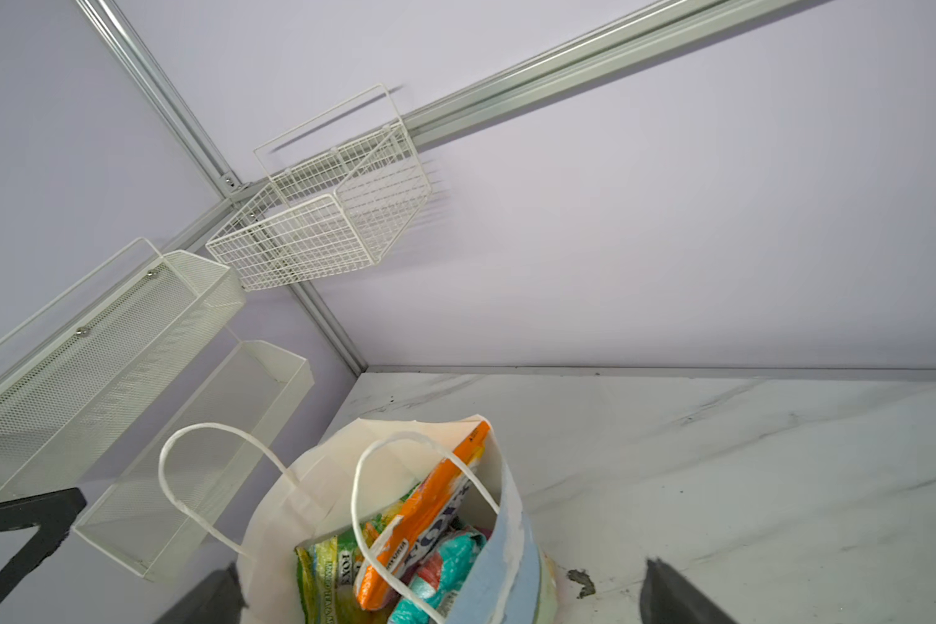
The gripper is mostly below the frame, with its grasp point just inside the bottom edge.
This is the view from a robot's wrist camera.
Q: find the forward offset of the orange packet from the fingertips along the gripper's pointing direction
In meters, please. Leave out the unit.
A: 0.123
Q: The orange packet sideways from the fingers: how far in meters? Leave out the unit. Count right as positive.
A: -0.019
